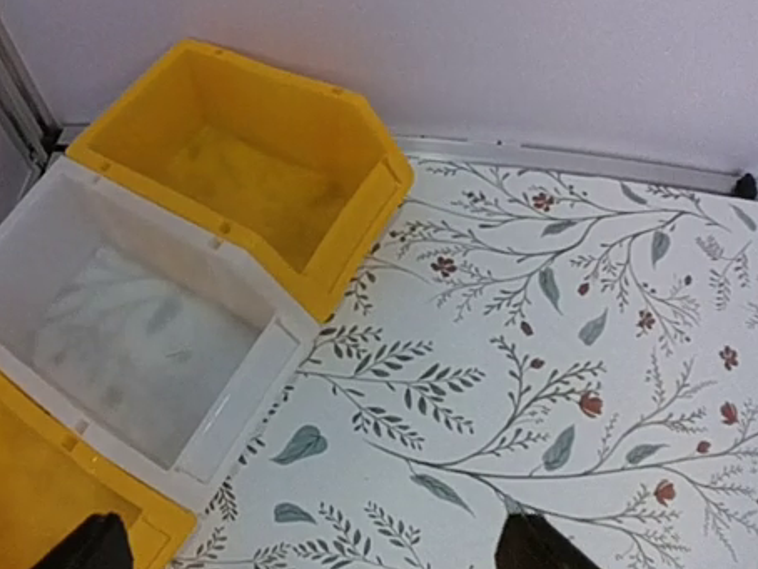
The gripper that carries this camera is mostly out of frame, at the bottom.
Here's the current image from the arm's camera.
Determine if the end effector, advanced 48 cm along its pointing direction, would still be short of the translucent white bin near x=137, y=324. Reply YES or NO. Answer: NO
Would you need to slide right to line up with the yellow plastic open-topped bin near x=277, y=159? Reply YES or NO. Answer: NO
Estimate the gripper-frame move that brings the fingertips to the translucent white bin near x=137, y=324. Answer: Left 11.2 cm / down 10.0 cm / forward 23.4 cm
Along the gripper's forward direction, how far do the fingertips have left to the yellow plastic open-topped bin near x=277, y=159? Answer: About 33.5 cm
